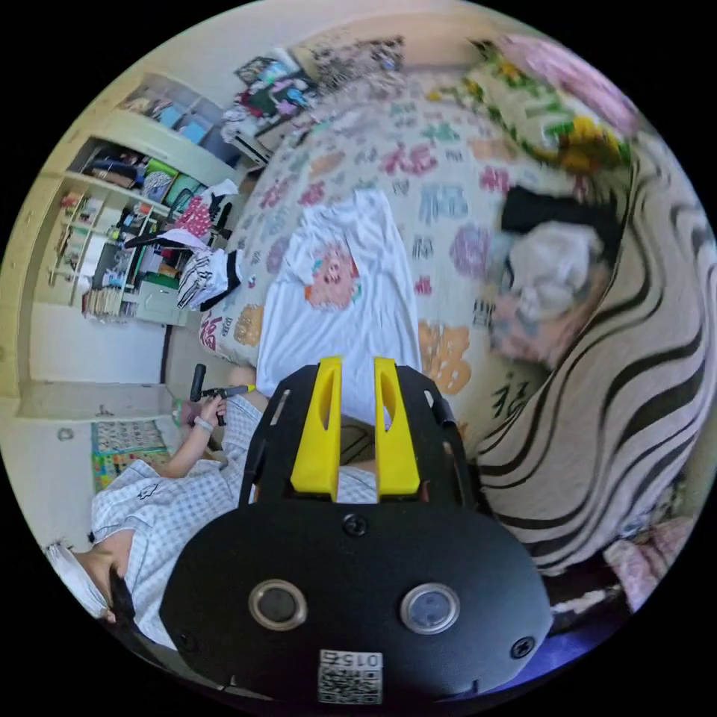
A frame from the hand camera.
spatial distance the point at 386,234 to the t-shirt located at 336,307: 25.0 cm
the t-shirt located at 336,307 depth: 57.1 cm
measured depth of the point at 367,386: 52.8 cm
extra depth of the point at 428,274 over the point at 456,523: 43.3 cm
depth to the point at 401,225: 50.5 cm
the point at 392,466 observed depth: 6.4 cm
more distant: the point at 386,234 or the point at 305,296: the point at 305,296
